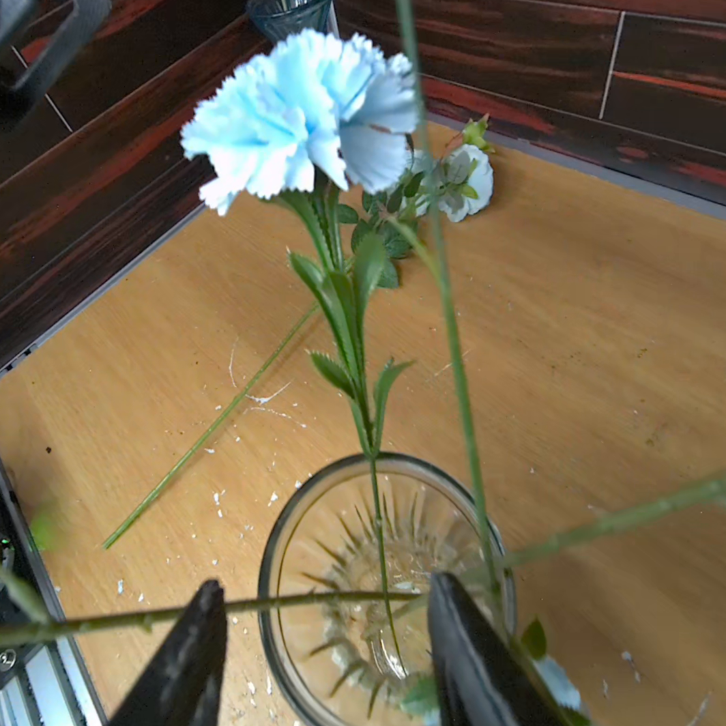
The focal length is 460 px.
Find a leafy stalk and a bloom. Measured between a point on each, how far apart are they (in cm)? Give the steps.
Leafy stalk: pixel (127, 529), depth ≈ 44.9 cm
Bloom: pixel (318, 102), depth ≈ 13.5 cm
Difference across the image ≈ 30.2 cm
Depth difference = 44.9 - 13.5 = 31.4 cm
Distance = √(difference across the image² + depth difference²) = √(30.2² + 31.4²) = 43.6 cm
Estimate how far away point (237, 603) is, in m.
0.196
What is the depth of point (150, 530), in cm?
44.2
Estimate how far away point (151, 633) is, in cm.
39.3
